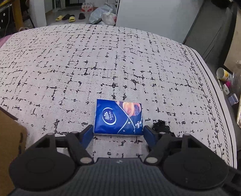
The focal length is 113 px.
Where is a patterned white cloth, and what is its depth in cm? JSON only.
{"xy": [90, 67], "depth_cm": 22.3}
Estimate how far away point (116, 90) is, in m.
0.203
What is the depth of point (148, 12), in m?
0.936
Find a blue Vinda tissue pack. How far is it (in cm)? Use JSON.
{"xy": [118, 116], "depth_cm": 14.8}
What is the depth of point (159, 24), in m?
1.037
